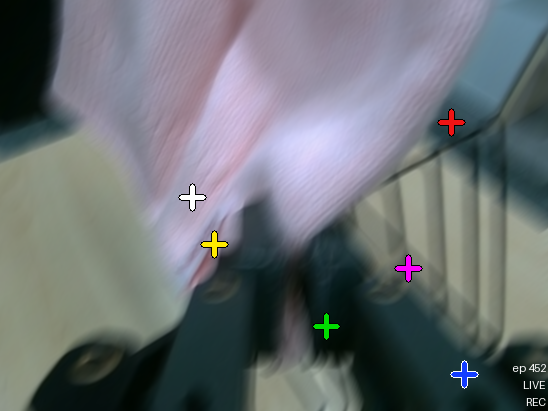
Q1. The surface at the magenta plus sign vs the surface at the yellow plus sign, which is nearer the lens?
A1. Pretty sure it's the surface at the yellow plus sign.

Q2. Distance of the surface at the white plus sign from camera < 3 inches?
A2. No.

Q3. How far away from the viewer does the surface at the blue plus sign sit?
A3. 2.0 inches, roughly.

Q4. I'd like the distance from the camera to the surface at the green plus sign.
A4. It's roughly 3.1 inches from the lens.

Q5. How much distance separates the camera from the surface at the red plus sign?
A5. Depth: 56.2 inches.

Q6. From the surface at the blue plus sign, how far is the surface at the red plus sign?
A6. About 61.1 inches, straight-line.

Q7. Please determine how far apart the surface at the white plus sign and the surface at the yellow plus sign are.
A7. Looks like 0.8 inches.

